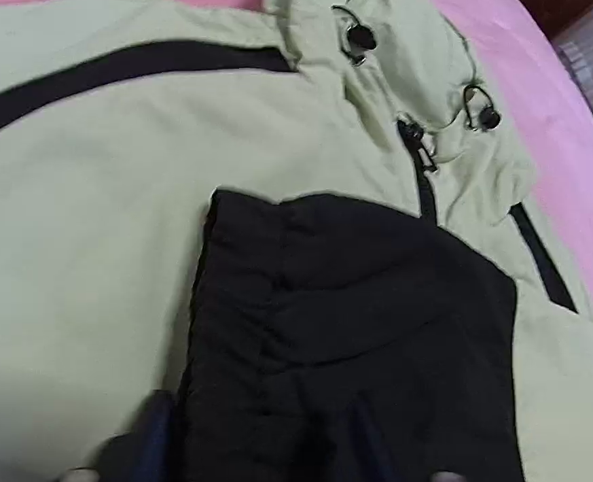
Measured from the camera, the spot at pixel column 363, row 5 is 0.26 metres away.
The z-distance from the camera to the spot at pixel column 460, row 154 is 0.25 metres.
The estimated depth of the spot at pixel column 543, row 301 from the camera is 0.25 metres.
From the lens, the spot at pixel column 333, row 39 is about 0.21 metres away.
The picture puts the spot at pixel column 164, row 96 at a depth of 0.15 metres.
Of the spot at pixel column 479, row 173 and the spot at pixel column 199, row 181, the more distant from the viewpoint is the spot at pixel column 479, row 173.
